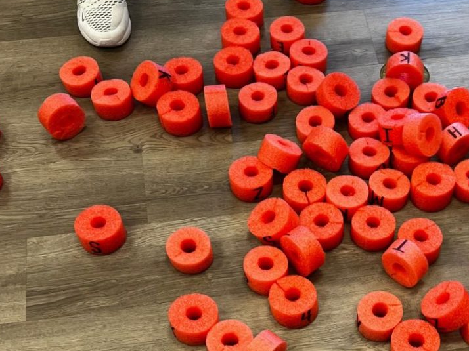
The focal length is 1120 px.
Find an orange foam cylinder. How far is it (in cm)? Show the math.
Location: (192, 318)
Opposite edges: (184, 343), (200, 294)
Apparent span = √((200 − 184)² + (343 − 294)²) = 52 px
True span ≈ 6.9 cm
Depth = focal length × true span ÷ apparent span = 1120 × 6.9 ÷ 52 = 148.6 cm
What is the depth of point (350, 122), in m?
1.713
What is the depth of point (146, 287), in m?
1.563
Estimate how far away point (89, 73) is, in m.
1.761
